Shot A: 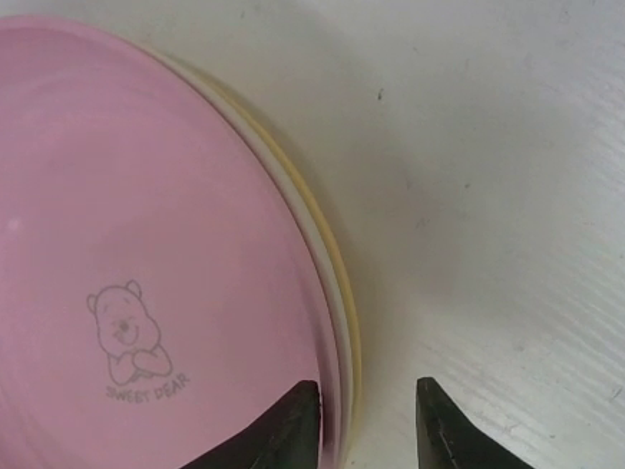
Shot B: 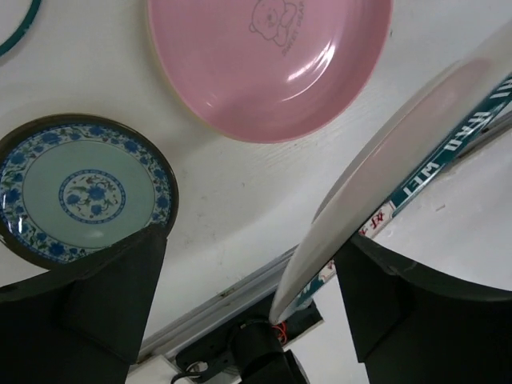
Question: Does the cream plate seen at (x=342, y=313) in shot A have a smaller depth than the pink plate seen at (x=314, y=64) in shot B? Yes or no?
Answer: Yes.

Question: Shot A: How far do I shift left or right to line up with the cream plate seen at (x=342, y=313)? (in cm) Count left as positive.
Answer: 1.0

